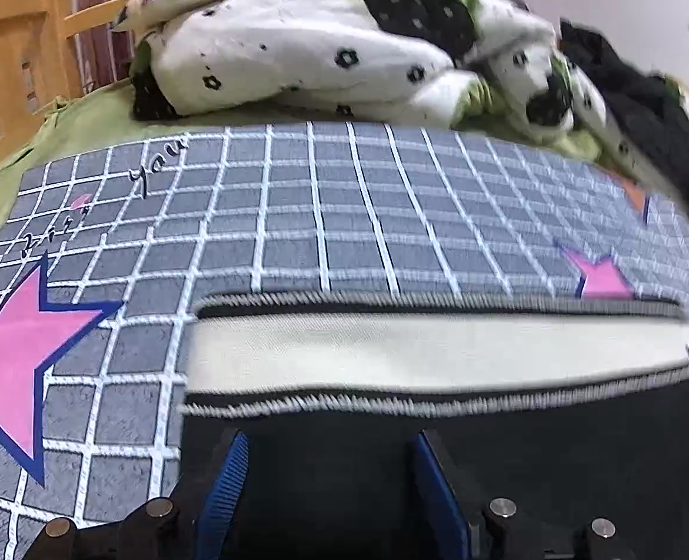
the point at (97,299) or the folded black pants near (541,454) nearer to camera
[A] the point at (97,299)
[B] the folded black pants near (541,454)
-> [B]
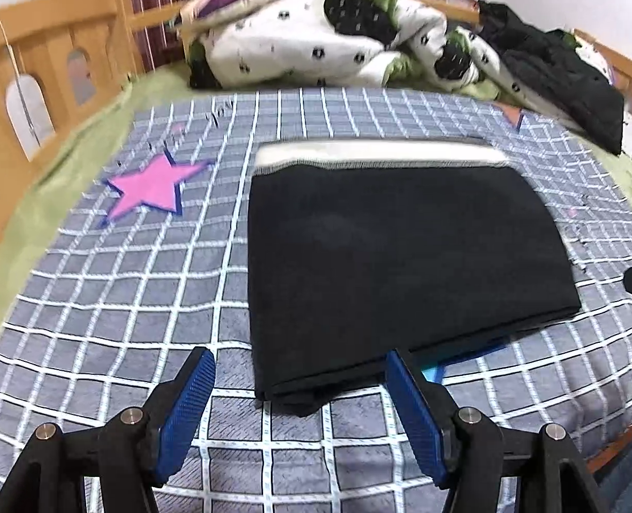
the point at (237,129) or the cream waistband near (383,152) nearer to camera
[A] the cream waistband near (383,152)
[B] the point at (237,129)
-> [A]
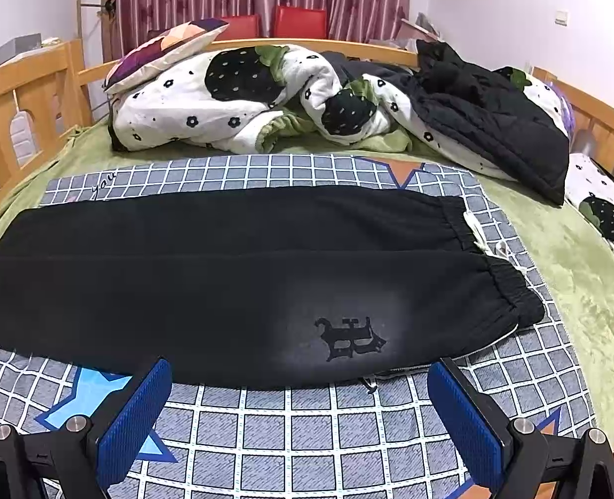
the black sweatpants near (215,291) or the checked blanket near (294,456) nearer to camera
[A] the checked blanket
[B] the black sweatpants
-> [A]
